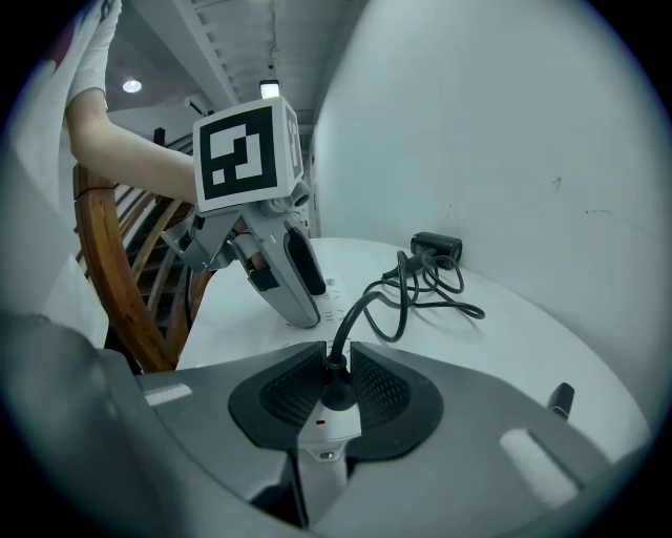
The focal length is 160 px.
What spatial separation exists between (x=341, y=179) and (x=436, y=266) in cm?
119.1

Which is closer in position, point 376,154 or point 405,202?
point 405,202

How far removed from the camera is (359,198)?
922 millimetres

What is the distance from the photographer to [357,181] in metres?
0.922

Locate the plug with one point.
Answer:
(336, 391)

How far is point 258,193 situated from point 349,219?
1.132 metres

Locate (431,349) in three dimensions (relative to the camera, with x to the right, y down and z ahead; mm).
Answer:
(99, 90, 142)

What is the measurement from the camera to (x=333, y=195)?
5.130ft

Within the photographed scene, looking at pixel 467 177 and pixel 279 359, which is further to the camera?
pixel 467 177

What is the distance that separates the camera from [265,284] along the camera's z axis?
0.128 meters

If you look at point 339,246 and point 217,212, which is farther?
point 339,246

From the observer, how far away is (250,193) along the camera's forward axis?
8.5 cm

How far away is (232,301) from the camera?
242 mm

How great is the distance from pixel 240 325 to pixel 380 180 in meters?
0.741

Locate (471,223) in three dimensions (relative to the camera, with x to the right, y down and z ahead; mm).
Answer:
(309, -94, 294)

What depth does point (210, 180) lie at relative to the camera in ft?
0.252

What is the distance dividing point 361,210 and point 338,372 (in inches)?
36.37

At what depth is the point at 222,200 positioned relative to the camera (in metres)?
0.084
